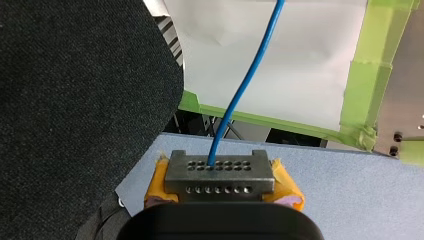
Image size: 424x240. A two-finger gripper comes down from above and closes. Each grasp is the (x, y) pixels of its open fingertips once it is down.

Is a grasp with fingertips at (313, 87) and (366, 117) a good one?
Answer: No

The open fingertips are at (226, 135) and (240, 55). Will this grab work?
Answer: Yes

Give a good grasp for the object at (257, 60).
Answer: [[210, 91], [260, 116]]

